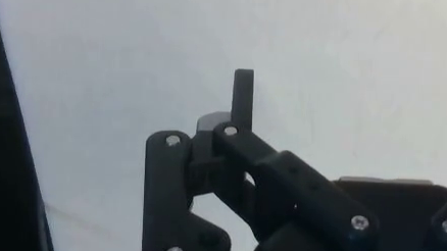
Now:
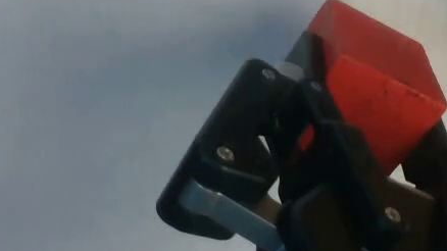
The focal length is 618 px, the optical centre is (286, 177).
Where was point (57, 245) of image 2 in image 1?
[123, 40]
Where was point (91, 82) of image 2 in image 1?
out of view
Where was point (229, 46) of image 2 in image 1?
out of view
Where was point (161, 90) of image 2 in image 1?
out of view
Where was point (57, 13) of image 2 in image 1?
out of view
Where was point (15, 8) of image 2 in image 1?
out of view
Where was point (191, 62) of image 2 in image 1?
out of view
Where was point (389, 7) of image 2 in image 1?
out of view
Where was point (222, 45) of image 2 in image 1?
out of view
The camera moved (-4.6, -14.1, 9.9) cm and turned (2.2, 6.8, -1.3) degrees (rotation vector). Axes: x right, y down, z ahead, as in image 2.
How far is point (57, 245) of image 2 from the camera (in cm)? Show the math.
In image 1: (123, 40)
Lens distortion: small
With the camera's turn undone = (123, 40) rotated by (-2.2, -6.8, 1.3) degrees = (46, 55)
Disparity in y = 55 − 245 = -190 px
Pixels from centre = 55 − 177 = -122 px
Depth = (focal length × move down − pixels from centre × move ahead) / disparity = (618 × (-14.1) − (-122) × 9.9) / (-190) = (-8713.8 − (-1207.8)) / (-190) = -7506 / (-190) = 39.5 cm
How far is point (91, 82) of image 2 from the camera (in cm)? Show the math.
In image 1: out of view, so can't triangulate
Estimated depth ≈ 32.8 cm
